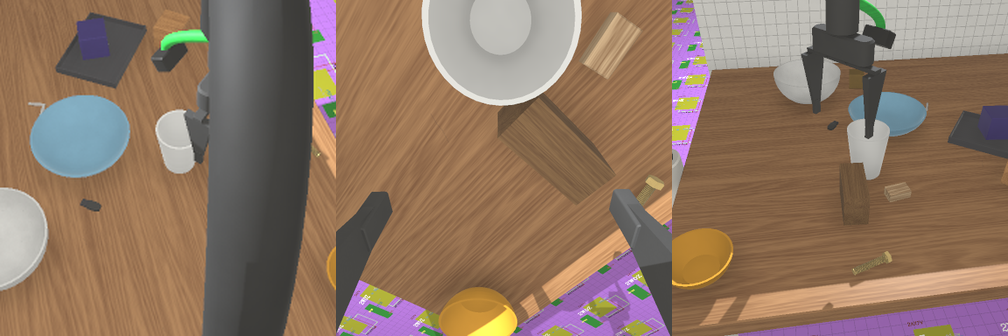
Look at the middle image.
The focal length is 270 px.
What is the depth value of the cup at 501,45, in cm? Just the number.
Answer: 21.2
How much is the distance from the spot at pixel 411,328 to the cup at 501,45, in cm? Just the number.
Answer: 199.3
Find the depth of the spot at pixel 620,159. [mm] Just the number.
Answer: 268
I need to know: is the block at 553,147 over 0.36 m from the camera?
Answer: No.
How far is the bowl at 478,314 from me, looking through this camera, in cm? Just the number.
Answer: 37.8
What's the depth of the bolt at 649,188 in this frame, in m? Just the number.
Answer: 0.273
